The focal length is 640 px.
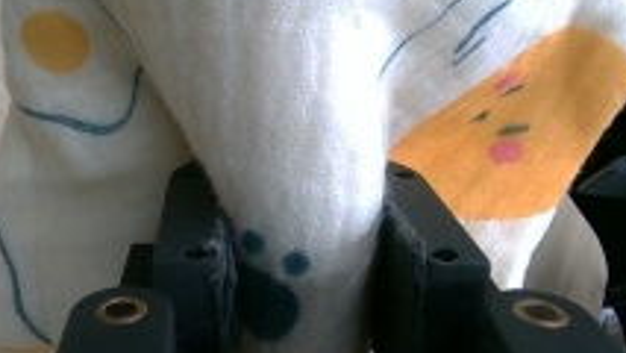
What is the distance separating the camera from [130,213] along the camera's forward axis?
0.352 feet

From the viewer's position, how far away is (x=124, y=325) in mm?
67

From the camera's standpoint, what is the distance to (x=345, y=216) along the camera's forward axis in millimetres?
86

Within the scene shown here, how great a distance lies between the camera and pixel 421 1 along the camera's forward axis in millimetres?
88

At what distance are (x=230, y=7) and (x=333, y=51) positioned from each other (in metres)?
0.01

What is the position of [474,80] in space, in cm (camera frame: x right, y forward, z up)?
(2.4, 10.1, 1.5)

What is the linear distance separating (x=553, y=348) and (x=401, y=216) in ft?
0.09

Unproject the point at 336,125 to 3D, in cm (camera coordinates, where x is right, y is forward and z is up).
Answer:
(0.3, 8.3, 0.7)

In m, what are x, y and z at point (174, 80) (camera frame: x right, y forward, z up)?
(-0.019, 0.086, 0.013)

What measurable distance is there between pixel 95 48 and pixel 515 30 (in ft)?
0.20

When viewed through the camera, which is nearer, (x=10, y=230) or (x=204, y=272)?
(x=204, y=272)

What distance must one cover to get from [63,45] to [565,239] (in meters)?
0.39

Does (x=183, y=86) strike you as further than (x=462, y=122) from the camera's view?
No

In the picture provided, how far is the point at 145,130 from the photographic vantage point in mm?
100

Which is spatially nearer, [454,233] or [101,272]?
[454,233]

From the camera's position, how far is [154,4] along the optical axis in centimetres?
8.2

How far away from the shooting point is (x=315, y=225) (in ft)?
0.28

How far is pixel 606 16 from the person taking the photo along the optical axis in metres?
0.10

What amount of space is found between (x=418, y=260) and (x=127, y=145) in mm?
50

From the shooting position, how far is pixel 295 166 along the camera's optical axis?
8.3 centimetres
